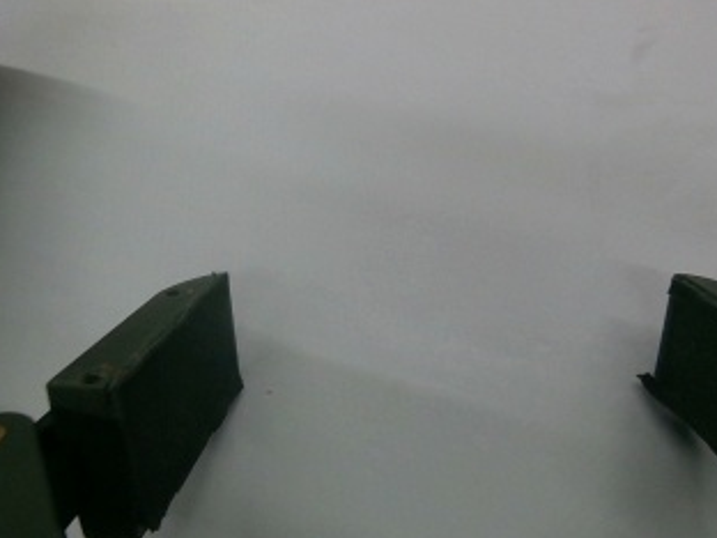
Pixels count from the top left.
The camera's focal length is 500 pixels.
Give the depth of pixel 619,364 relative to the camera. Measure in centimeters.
10.3

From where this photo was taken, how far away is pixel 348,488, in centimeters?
9.9

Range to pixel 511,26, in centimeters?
15.0

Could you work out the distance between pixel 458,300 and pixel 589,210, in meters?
0.041

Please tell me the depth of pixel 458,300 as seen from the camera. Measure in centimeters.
11.3

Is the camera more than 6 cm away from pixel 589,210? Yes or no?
yes

